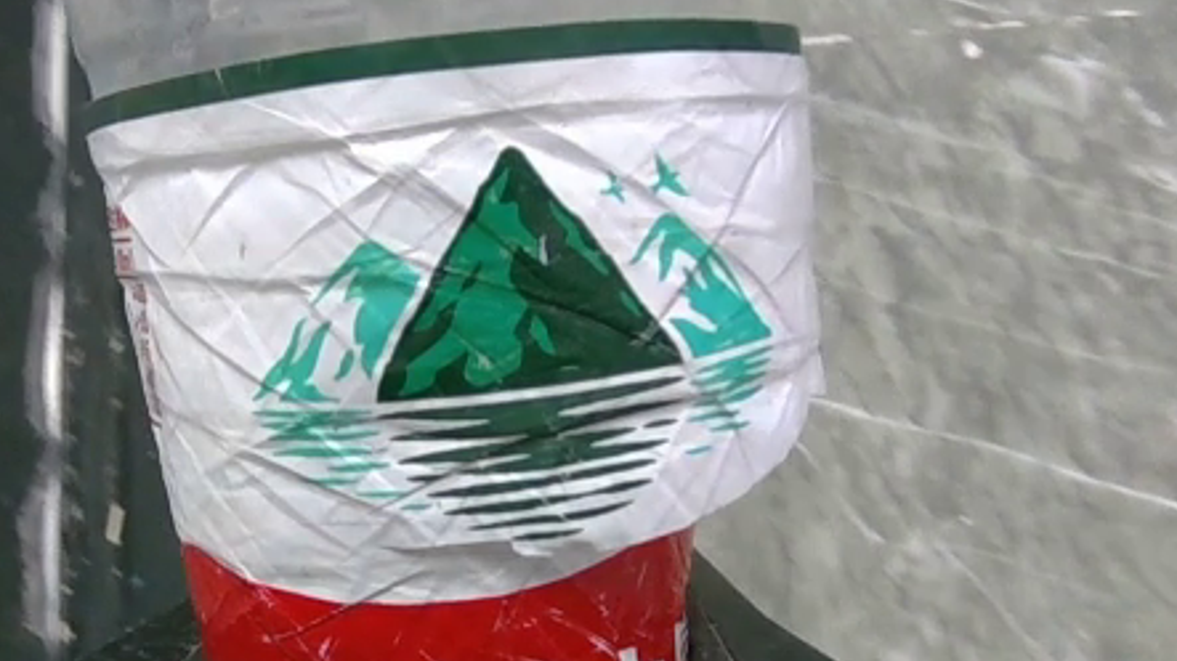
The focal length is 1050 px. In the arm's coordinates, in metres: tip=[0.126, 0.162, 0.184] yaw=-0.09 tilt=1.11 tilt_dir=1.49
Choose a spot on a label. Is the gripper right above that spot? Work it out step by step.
Label: at (474, 309)
Where the gripper would land: (482, 554)
Error right in the image ≈ 0.005 m
Error up in the image ≈ 0.008 m
Image right, in the arm's axes = (cos(yaw), sin(yaw)) = (cos(-0.09), sin(-0.09)) = (0.996, -0.090)
Image up, in the arm's axes = (-sin(yaw), cos(yaw)) = (0.090, 0.996)
Move = error right × image right + error up × image up = 0.005 × (0.996, -0.090) + 0.008 × (0.090, 0.996) = (0.006, 0.008) m
New position = tip + move = (0.126, 0.162) + (0.006, 0.008) = (0.132, 0.170) m
Distance to move = √(0.006² + 0.008²) = 0.010 m
Lined up (within 0.02 m)? 0.010 < 0.02, so yes
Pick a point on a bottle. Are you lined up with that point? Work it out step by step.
Bottle: at (455, 163)
Where the gripper would land: (482, 554)
Error right in the image ≈ 0.005 m (as if seen from straight overhead; perspective puts the point's pixel left of the landing spot)
Error up in the image ≈ 0.016 m
Image right, in the arm's axes = (cos(yaw), sin(yaw)) = (cos(-0.09), sin(-0.09)) = (0.996, -0.090)
Image up, in the arm's axes = (-sin(yaw), cos(yaw)) = (0.090, 0.996)
Move = error right × image right + error up × image up = 0.005 × (0.996, -0.090) + 0.016 × (0.090, 0.996) = (0.006, 0.015) m
New position = tip + move = (0.126, 0.162) + (0.006, 0.015) = (0.132, 0.177) m
Distance to move = √(0.006² + 0.015²) = 0.016 m
Lined up (within 0.02 m)? 0.016 < 0.02, so yes
